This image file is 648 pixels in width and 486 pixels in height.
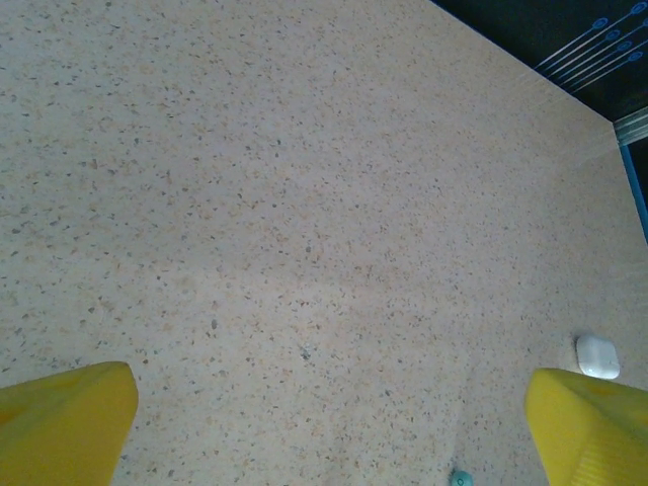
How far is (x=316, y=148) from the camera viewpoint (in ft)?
1.028

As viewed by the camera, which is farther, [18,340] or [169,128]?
[169,128]

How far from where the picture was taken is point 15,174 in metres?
0.200

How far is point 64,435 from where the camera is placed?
0.067 metres

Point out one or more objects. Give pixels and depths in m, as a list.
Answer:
- white case (596, 357): 0.416 m

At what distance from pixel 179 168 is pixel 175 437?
15.6 cm

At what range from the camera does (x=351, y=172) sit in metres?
0.327

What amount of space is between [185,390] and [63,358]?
2.43 inches

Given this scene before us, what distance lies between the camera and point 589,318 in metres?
0.472

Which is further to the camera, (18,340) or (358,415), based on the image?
(358,415)

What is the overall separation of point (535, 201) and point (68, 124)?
479 mm

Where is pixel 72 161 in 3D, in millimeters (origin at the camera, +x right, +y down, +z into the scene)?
(-139, -45, 216)

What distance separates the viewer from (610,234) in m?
0.573

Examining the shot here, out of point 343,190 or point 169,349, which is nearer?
point 169,349

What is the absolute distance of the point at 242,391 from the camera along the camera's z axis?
23.1 cm

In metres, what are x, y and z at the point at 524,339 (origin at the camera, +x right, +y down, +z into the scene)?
(0.201, 0.097, 0.391)

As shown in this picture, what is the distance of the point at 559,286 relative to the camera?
1.495ft

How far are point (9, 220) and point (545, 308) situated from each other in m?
0.467
